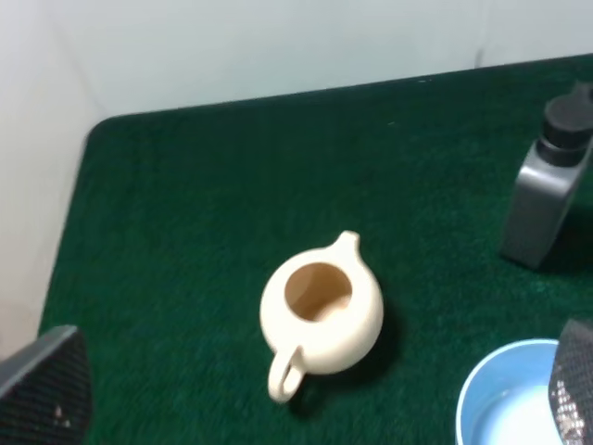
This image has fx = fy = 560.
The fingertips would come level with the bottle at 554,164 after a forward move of 0.222 metres.
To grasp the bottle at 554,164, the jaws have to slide right.
